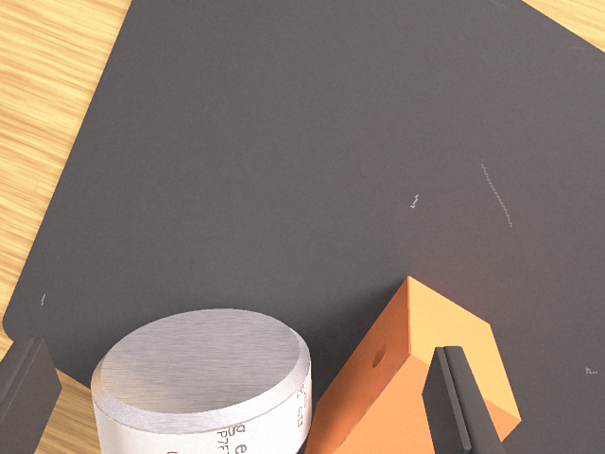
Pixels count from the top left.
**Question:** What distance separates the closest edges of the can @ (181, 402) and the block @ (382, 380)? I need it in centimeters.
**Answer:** 0.6 cm.

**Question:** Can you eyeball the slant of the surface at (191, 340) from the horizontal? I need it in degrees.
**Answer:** 90°.

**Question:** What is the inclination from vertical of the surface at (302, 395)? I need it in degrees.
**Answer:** 10°.

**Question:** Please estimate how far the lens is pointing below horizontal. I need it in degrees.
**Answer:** 70°.

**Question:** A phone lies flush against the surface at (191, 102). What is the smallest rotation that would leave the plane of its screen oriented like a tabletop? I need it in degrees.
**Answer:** 0°.

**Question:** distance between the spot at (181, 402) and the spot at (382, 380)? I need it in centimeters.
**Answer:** 6.9 cm.

